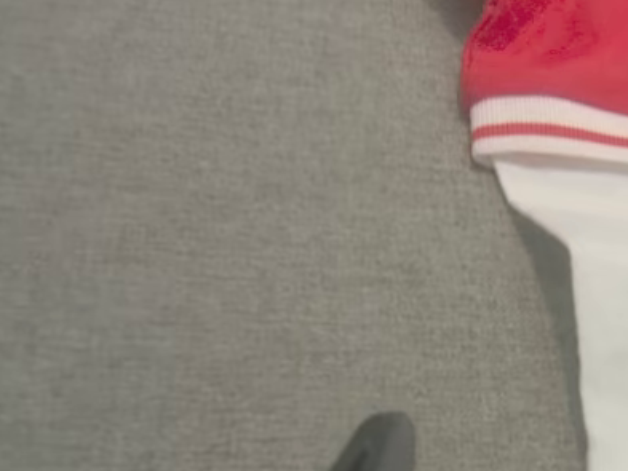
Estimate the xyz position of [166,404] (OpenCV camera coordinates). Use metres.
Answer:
(-0.024, 0.029, 0.146)

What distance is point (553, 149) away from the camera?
0.571 feet

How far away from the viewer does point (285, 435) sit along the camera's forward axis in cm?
14.1

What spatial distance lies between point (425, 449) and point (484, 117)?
8.1cm

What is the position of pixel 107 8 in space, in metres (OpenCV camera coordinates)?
(-0.044, -0.050, 0.213)

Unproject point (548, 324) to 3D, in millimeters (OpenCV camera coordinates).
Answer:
(45, 17, 154)

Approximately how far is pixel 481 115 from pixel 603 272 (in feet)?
0.166

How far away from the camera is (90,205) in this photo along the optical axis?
0.565 feet

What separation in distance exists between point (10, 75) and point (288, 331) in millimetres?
84

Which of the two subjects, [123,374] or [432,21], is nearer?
[123,374]

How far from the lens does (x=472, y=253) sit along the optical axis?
164 millimetres

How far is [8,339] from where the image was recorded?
15.4 cm

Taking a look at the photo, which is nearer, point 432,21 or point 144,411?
point 144,411

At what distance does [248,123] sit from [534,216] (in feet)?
0.211

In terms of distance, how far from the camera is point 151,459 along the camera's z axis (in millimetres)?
139

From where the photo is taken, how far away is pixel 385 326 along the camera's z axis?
0.504 ft

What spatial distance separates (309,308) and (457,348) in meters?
0.029

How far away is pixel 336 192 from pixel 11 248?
0.059 metres

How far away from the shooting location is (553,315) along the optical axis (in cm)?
15.5

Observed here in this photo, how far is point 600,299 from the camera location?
0.480 ft
